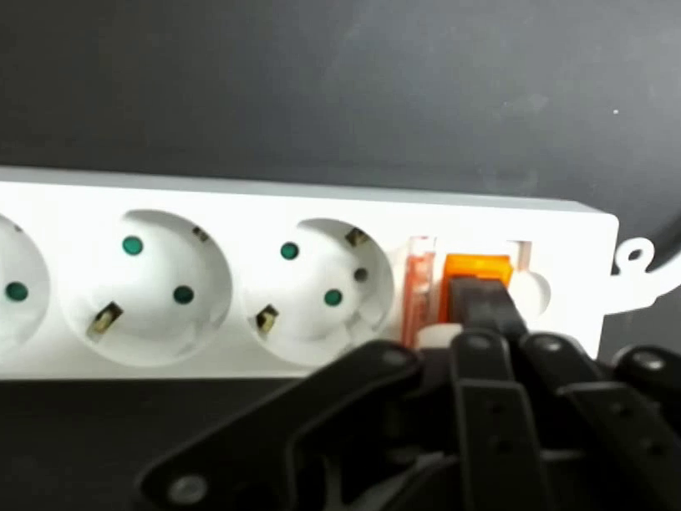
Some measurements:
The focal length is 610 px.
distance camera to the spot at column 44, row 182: 15 cm.
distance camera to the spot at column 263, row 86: 18 cm.
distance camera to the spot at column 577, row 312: 17 cm.
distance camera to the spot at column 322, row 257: 17 cm.
